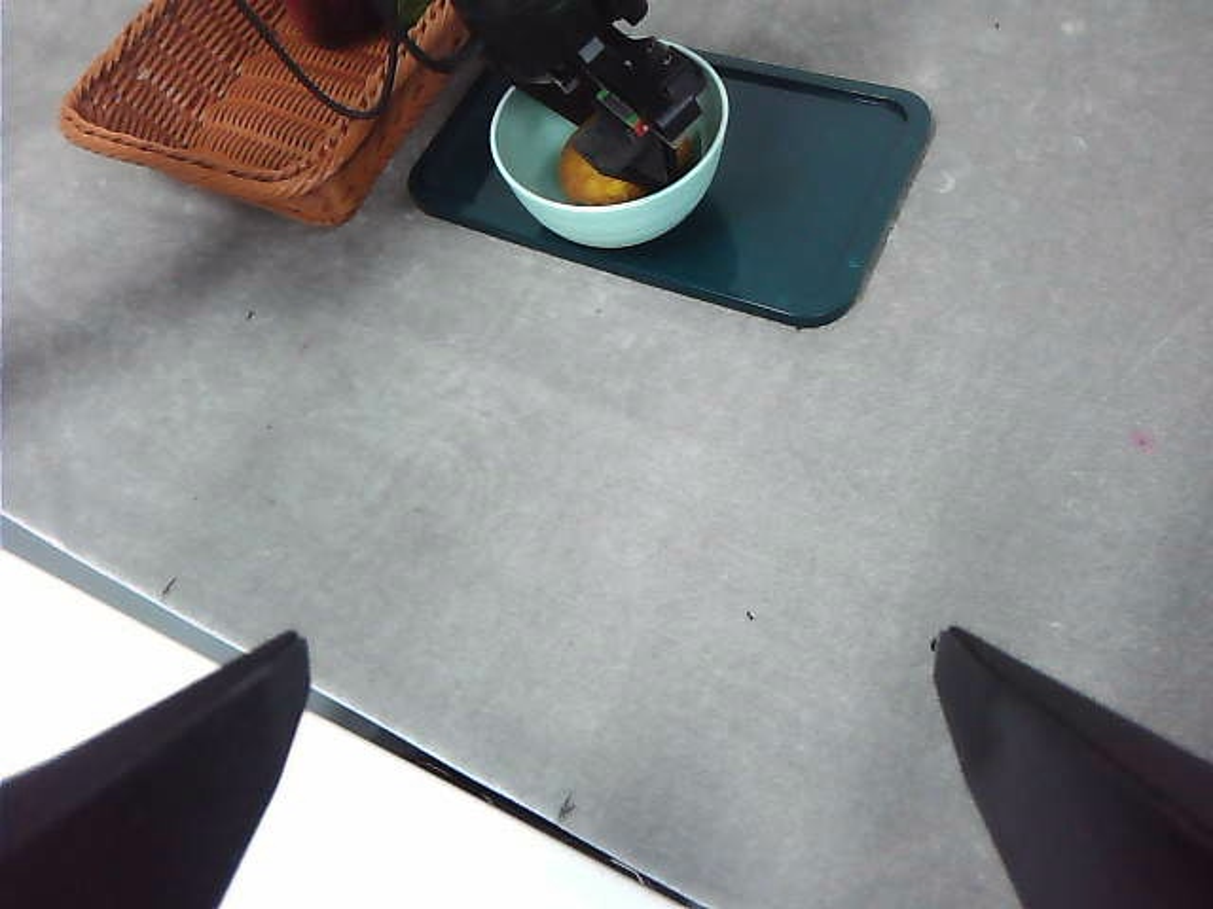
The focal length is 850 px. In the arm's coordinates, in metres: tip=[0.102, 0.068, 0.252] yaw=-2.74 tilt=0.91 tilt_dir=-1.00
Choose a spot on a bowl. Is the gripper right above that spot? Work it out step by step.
Bowl: pixel (524, 180)
Where the gripper would land: (741, 836)
Gap right in the image ~ -0.089 m
Gap up in the image ~ 0.302 m
Image right, in the arm's axes = (cos(yaw), sin(yaw)) = (cos(-2.74), sin(-2.74)) = (-0.920, -0.391)
Image up, in the arm's axes = (-sin(yaw), cos(yaw)) = (0.391, -0.920)
Move = gap right * image right + gap up * image up = -0.089 * (-0.920, -0.391) + 0.302 * (0.391, -0.920) = (0.200, -0.243) m
Goal = tip + move = (0.102, 0.068) + (0.200, -0.243) = (0.302, -0.175) m
Distance to move = sqrt(0.200**2 + (-0.243)**2) = 0.315 m
Lined up (within 0.02 m)? 0.315 >= 0.02, so no
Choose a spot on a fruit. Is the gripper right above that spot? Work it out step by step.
Fruit: pixel (592, 180)
Where the gripper would land: (741, 836)
Gap right in the image ~ -0.055 m
Gap up in the image ~ 0.301 m
Image right, in the arm's axes = (cos(yaw), sin(yaw)) = (cos(-2.74), sin(-2.74)) = (-0.920, -0.391)
Image up, in the arm's axes = (-sin(yaw), cos(yaw)) = (0.391, -0.920)
Move = gap right * image right + gap up * image up = -0.055 * (-0.920, -0.391) + 0.301 * (0.391, -0.920) = (0.168, -0.255) m
Goal = tip + move = (0.102, 0.068) + (0.168, -0.255) = (0.270, -0.187) m
Distance to move = sqrt(0.168**2 + (-0.255)**2) = 0.305 m
Lined up (within 0.02 m)? 0.305 >= 0.02, so no
